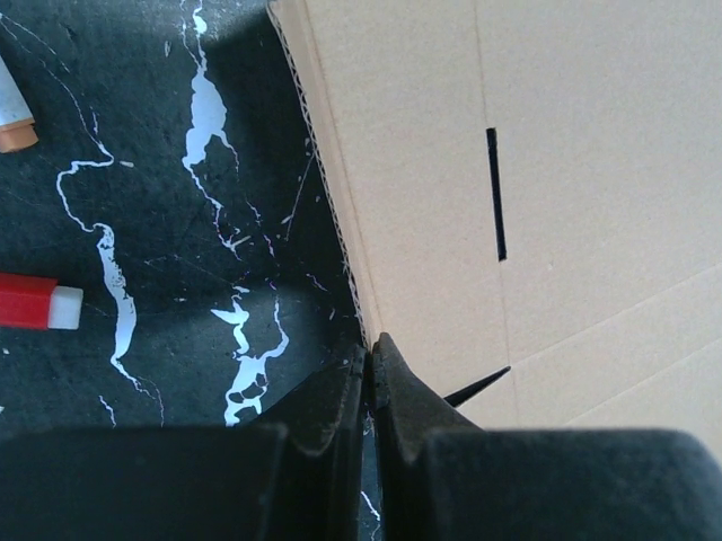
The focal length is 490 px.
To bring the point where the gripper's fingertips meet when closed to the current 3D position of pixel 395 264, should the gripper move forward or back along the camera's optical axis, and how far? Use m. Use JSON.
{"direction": "forward", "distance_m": 0.045}

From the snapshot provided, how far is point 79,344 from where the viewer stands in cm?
16.7

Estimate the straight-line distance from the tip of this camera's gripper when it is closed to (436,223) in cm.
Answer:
6.6

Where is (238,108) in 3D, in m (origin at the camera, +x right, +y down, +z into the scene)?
(-0.039, -0.052, 0.158)

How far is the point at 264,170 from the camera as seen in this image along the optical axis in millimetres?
168

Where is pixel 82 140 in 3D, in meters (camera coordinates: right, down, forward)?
(-0.082, -0.039, 0.146)

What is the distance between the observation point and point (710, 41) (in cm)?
21.5

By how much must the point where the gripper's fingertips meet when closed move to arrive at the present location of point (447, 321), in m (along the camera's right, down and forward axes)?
(0.036, 0.004, 0.066)

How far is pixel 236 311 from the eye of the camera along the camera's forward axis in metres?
0.18

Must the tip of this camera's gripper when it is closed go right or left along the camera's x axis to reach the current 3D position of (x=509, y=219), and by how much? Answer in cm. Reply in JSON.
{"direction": "right", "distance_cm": 6.2}

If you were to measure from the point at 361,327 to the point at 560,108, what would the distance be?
0.12 meters

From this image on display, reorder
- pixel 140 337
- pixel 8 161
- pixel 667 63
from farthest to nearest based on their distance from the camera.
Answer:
pixel 667 63 → pixel 140 337 → pixel 8 161

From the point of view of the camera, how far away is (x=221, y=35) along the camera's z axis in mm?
149

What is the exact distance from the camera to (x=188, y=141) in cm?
15.7

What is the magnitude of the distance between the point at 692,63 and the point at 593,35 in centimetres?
6.2

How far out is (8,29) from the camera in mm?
132

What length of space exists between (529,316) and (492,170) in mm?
78

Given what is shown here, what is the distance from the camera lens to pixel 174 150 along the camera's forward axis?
6.14 inches

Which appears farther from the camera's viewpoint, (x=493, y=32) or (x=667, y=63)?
(x=667, y=63)

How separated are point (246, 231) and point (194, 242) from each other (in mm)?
18

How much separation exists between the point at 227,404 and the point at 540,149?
166mm

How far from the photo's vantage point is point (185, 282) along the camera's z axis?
172 millimetres

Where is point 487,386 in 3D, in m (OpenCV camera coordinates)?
(0.063, 0.058, 0.240)

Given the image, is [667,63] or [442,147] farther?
[667,63]

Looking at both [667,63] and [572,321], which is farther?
[572,321]

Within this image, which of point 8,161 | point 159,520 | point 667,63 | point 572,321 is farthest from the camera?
point 572,321

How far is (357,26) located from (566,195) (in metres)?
0.12
